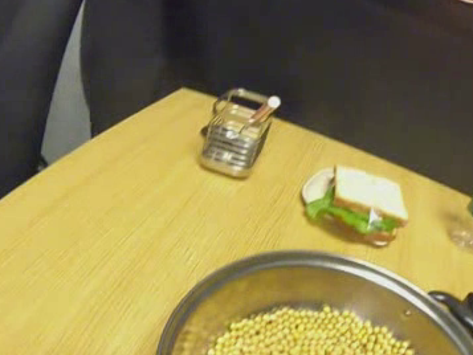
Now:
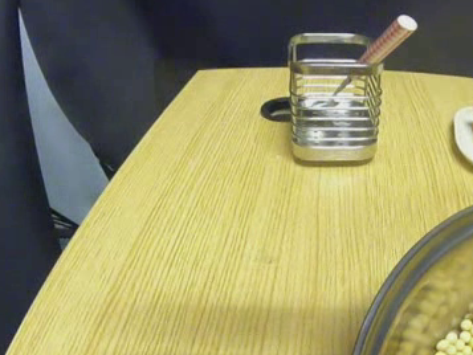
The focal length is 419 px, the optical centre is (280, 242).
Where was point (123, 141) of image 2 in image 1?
[111, 118]
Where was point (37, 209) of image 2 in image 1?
[31, 144]
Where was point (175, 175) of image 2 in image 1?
[129, 149]
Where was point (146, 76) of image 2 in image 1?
[150, 76]
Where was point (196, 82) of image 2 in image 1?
[177, 95]
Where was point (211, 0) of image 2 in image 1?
[216, 39]
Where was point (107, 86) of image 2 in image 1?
[120, 75]
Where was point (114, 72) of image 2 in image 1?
[129, 66]
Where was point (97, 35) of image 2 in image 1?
[128, 36]
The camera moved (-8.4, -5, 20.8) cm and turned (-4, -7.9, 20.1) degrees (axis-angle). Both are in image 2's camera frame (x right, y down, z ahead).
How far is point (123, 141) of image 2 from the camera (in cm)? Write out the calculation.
In image 1: (111, 118)
Lens distortion: too large to triangulate
Estimated depth ≈ 62.3 cm
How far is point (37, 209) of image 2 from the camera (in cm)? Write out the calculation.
In image 1: (31, 144)
Lens distortion: too large to triangulate
Estimated depth ≈ 54.4 cm
